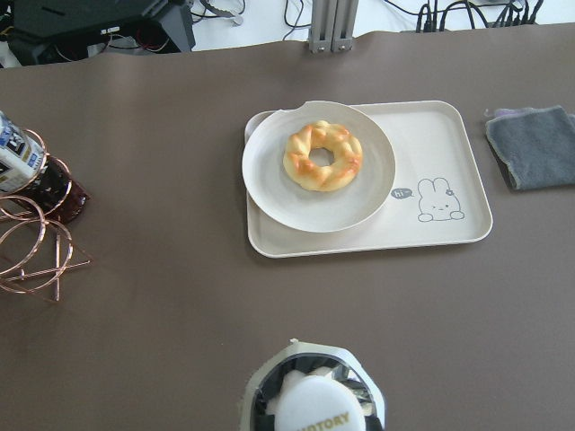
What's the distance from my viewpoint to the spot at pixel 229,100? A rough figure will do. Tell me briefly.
Estimated at 24 in.

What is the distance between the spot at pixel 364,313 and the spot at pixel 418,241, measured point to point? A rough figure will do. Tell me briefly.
About 5 in apart.

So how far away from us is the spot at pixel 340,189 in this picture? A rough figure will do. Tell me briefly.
Maybe 21 in.

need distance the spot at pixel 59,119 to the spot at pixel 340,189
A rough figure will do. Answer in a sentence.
It comes to 16 in.

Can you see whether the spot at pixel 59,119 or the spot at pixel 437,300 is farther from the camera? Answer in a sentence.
The farther one is the spot at pixel 59,119.

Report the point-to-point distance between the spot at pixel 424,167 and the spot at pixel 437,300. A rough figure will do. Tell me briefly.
Estimated: 7 in.

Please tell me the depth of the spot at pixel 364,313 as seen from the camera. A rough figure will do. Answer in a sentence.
I'd estimate 19 in.

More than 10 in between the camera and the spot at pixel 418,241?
yes

